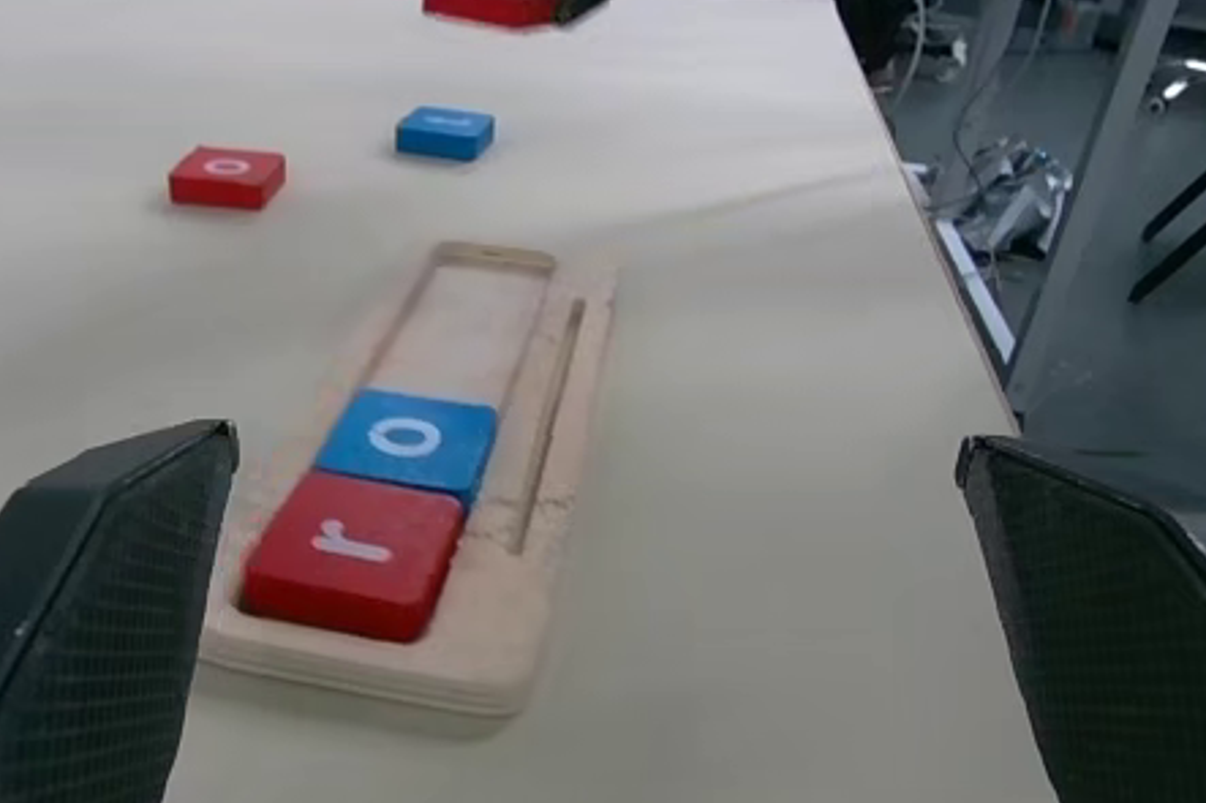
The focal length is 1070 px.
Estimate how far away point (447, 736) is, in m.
0.163
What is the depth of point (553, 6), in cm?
31.4
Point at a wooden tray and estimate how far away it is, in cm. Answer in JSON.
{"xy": [496, 325], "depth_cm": 26.2}
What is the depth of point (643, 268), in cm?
31.7
